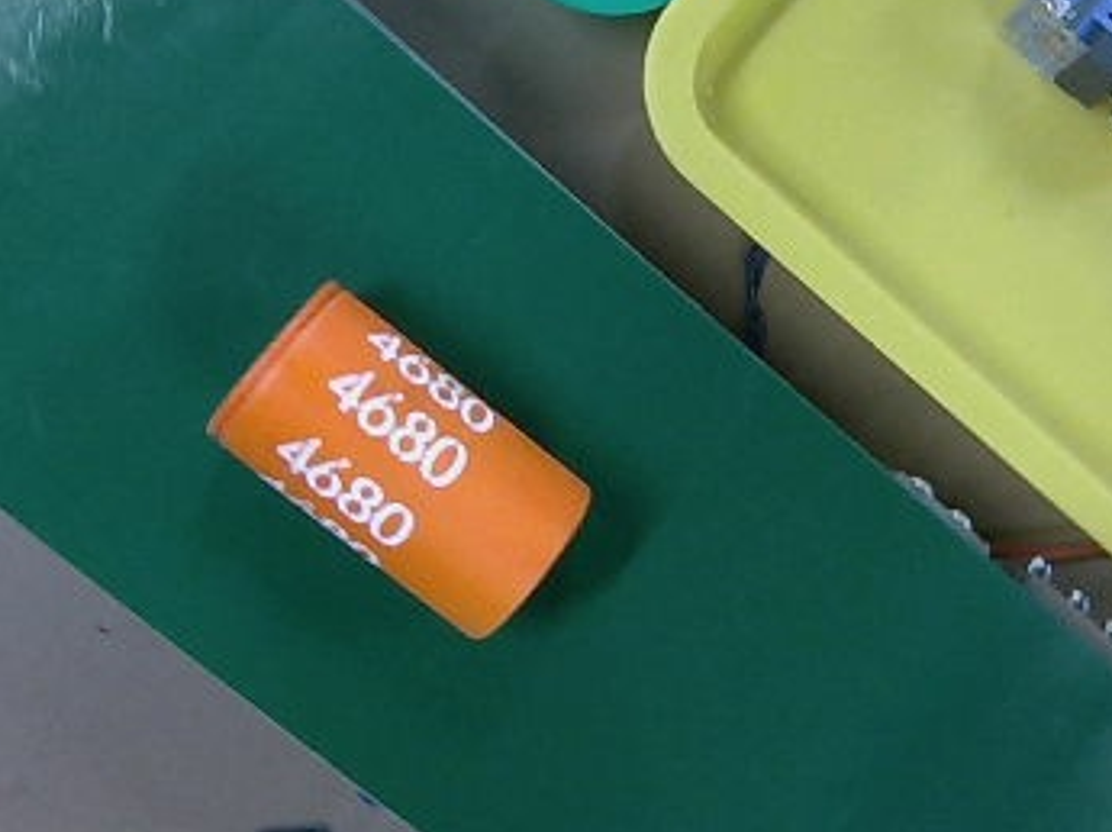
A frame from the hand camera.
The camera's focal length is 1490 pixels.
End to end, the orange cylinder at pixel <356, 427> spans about 84mm.
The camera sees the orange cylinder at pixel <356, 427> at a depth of 345mm.
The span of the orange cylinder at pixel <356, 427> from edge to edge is 46mm.
